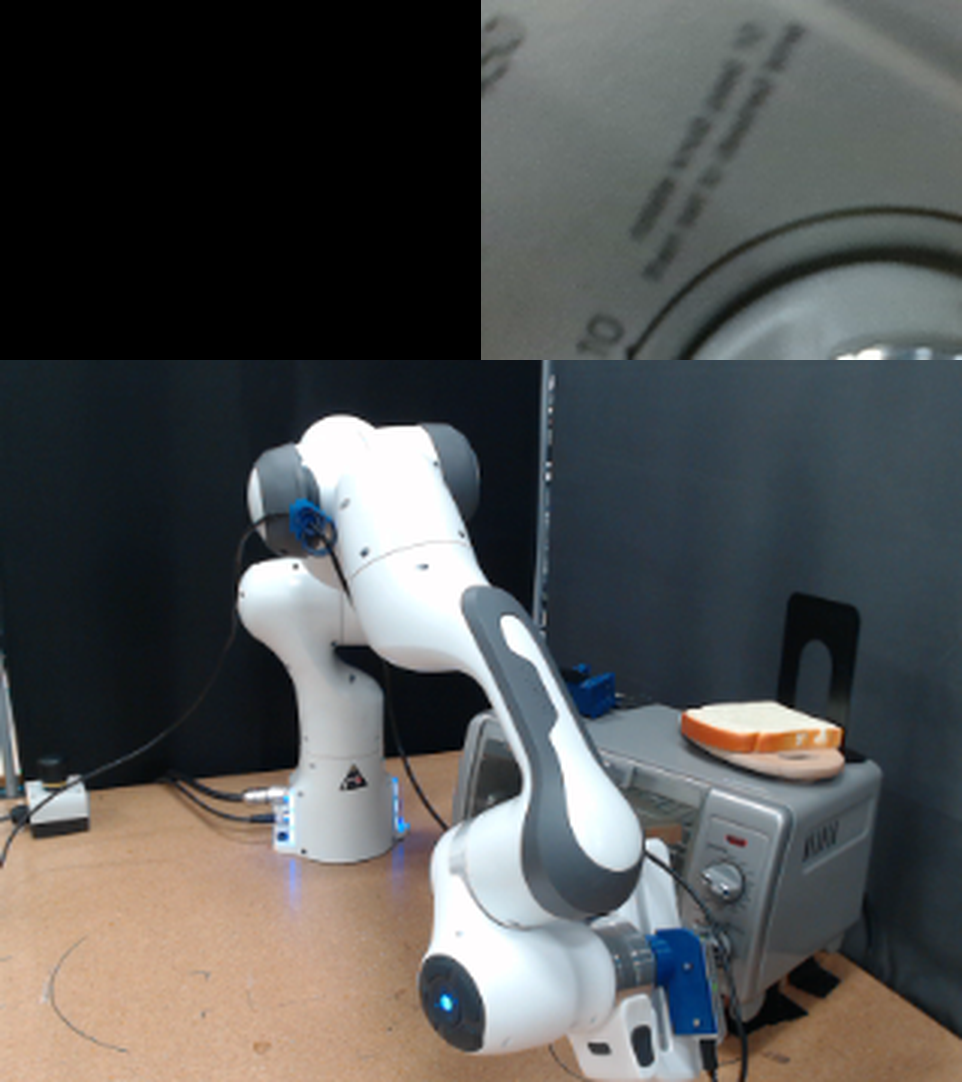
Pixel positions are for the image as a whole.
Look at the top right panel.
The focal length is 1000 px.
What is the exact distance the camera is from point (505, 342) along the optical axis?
0.241 ft

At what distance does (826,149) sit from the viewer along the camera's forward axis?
7.1cm

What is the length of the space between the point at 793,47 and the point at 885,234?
15 mm

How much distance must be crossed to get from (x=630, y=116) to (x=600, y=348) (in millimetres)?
17

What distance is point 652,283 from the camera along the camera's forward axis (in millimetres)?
73

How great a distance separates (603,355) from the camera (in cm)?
7.4

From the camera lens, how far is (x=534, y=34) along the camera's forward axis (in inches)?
2.74

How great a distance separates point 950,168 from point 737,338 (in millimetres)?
20

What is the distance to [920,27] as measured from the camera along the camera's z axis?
70 millimetres

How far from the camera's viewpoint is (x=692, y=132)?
71mm

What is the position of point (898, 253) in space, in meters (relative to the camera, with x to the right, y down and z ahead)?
(0.013, 0.005, 0.073)

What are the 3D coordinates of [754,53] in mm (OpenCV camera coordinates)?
(2, -9, 70)

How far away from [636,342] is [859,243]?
0.058ft

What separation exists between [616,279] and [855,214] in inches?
0.70

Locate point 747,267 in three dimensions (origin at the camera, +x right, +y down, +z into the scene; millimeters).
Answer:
(2, 6, 73)

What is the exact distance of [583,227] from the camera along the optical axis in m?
0.07

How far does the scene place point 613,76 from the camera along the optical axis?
0.230 ft
